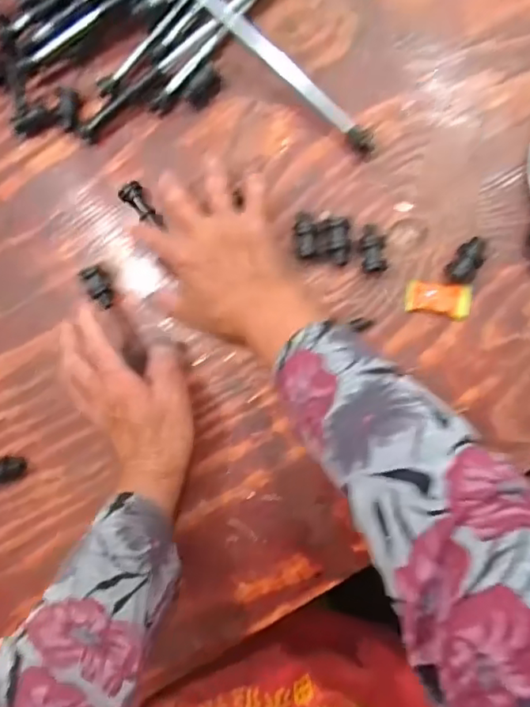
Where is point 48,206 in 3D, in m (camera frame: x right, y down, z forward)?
(-0.196, -0.134, 0.512)

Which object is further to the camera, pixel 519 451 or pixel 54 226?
pixel 54 226

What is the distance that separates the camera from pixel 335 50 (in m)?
0.47

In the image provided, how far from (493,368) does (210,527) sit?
0.885ft

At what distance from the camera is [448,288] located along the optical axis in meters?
0.46

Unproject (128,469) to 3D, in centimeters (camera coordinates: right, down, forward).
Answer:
(-10.4, 8.8, 42.9)

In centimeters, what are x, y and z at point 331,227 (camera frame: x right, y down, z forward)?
(5.4, -10.3, 45.9)

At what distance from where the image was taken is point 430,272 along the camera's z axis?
1.508 ft

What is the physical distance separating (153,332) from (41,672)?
0.27 meters

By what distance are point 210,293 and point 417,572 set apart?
0.24m

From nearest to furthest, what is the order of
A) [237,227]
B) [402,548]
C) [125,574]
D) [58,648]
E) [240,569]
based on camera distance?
1. [402,548]
2. [58,648]
3. [125,574]
4. [237,227]
5. [240,569]

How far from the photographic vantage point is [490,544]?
0.751 ft

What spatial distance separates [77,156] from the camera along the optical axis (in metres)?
0.51

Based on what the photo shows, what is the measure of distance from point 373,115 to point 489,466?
0.32m

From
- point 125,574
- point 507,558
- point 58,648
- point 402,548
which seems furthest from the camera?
point 125,574

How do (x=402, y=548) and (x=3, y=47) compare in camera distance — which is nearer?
(x=402, y=548)

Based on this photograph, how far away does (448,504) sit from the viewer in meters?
0.25

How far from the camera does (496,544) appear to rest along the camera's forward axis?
0.745ft

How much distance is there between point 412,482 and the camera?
265mm

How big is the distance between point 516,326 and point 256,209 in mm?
225

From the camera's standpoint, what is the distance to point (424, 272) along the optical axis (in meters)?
0.46

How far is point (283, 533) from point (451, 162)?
340mm

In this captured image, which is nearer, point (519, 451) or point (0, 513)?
point (519, 451)
